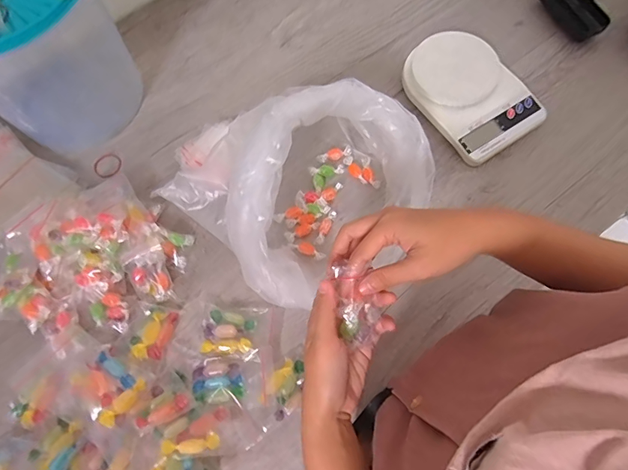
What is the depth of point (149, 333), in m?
0.451
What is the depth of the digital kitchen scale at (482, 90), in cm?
54.9
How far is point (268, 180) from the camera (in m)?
0.385
